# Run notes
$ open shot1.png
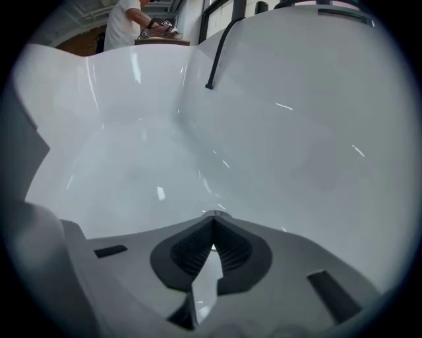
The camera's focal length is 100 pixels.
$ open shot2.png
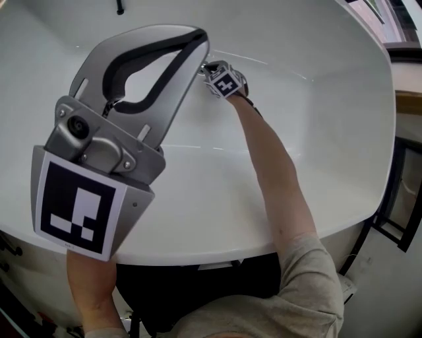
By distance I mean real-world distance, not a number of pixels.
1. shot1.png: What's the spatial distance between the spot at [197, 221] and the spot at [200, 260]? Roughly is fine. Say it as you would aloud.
Forty-one millimetres.
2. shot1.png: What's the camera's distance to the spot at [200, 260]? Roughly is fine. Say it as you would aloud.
Seventy-seven millimetres.
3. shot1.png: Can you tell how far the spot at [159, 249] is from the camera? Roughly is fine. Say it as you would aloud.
Forty-six millimetres.
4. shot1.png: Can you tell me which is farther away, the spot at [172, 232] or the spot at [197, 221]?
The spot at [197, 221].
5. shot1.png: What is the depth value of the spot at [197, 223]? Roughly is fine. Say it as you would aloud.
Eighty-five millimetres.
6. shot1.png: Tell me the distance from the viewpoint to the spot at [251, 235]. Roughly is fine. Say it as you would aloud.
Sixty-three millimetres.
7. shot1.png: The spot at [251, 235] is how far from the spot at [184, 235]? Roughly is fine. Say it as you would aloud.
Fifty millimetres.
